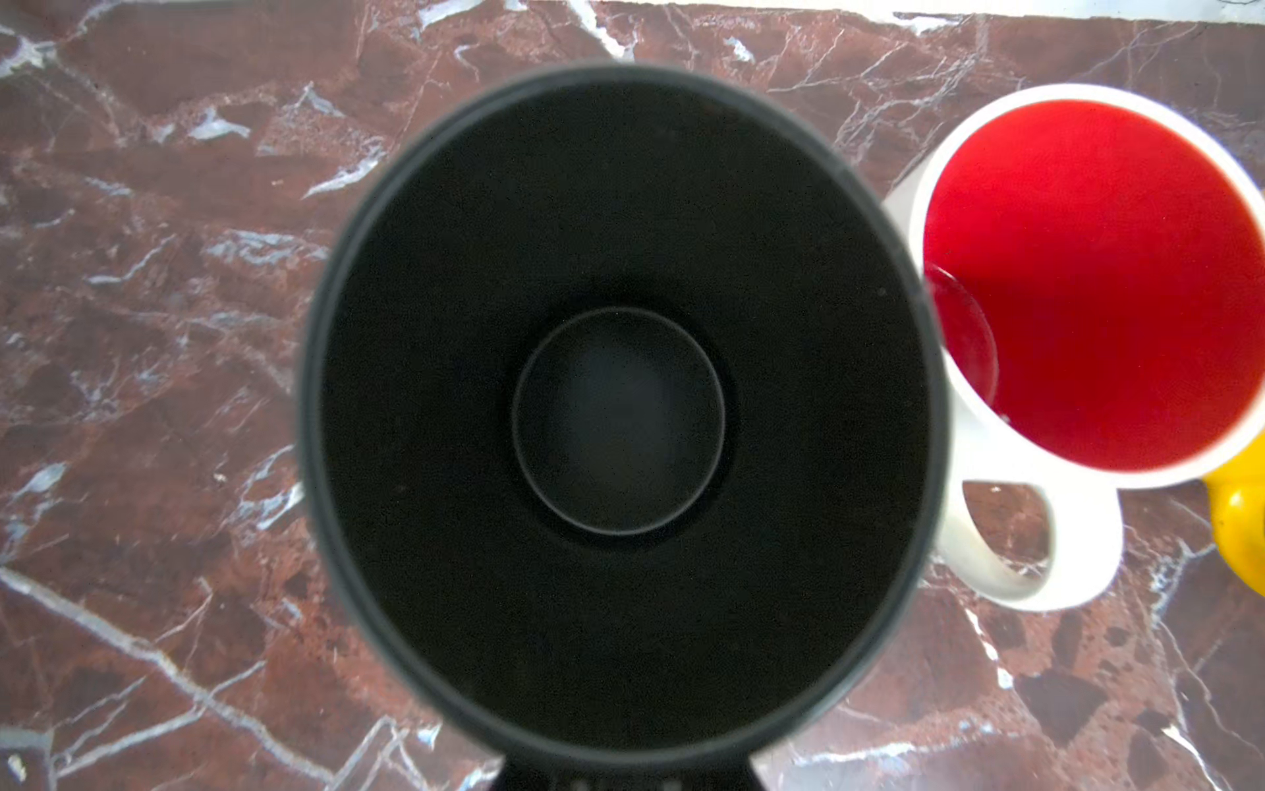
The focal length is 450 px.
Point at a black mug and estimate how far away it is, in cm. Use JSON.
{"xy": [639, 638], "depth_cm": 8.5}
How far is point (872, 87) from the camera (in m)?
0.194
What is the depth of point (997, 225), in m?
0.144
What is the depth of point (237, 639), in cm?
15.7
